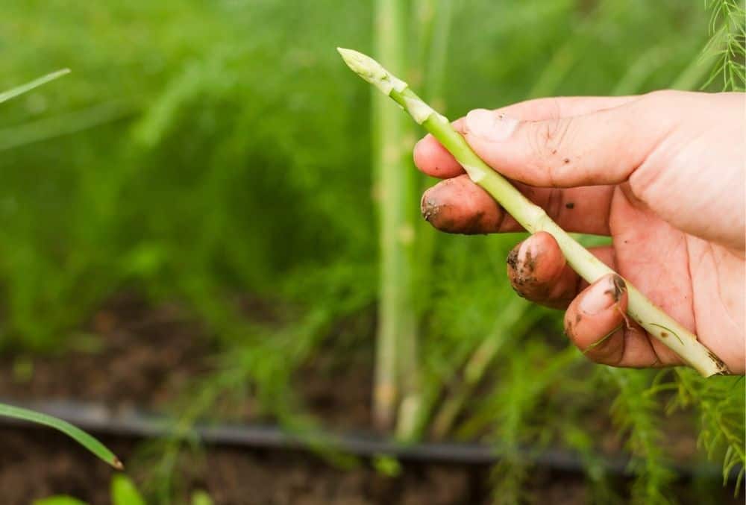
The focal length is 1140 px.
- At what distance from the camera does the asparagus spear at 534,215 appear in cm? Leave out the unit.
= 37.5
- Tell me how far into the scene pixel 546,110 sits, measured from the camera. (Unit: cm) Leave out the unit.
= 42.3
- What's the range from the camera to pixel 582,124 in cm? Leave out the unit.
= 37.2
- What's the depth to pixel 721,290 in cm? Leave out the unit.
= 40.4
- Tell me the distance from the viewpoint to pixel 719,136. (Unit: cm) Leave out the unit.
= 35.6
